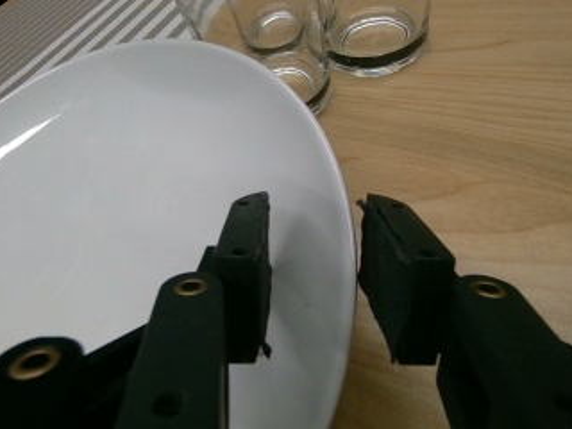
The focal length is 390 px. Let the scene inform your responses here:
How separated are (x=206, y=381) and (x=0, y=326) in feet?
0.459

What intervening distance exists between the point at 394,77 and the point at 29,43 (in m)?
0.335

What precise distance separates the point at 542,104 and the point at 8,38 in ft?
1.470

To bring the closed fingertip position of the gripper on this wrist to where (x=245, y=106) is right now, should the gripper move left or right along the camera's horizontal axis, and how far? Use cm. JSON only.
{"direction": "left", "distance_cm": 2.2}

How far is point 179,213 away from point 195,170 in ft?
0.059

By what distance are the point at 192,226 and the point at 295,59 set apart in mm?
86

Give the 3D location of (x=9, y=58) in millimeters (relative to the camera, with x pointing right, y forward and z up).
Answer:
(-245, 341, 139)

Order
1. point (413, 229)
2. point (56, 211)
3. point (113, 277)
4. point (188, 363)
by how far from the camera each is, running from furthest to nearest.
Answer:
point (56, 211) → point (113, 277) → point (413, 229) → point (188, 363)

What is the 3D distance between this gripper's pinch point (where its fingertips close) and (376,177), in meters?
0.066

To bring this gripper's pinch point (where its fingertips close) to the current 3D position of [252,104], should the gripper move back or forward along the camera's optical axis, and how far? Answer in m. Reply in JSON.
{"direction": "forward", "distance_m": 0.019}

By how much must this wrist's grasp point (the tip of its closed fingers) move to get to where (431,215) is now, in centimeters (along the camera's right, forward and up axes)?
(4.8, 3.7, 0.6)

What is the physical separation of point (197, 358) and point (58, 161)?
15.9cm

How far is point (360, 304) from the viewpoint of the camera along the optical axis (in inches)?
4.93

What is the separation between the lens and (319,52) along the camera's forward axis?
0.178 m

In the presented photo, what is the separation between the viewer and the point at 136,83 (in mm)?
167

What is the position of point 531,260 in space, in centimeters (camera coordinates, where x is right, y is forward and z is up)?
(8.3, 13.1, -1.5)

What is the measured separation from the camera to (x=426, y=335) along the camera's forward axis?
2.93 inches

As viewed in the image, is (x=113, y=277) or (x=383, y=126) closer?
(x=113, y=277)

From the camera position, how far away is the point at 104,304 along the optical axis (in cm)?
13.8

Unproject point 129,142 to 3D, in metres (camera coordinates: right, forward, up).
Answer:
(-0.069, 0.170, 0.032)

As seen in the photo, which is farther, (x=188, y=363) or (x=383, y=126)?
(x=383, y=126)

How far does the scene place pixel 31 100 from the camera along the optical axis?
17.6 centimetres

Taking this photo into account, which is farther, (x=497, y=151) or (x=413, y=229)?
(x=497, y=151)

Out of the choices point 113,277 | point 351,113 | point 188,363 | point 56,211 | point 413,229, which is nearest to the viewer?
point 188,363

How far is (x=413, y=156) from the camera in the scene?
0.169 meters

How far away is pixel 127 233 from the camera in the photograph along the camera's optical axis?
0.511ft

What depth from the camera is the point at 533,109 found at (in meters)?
0.168
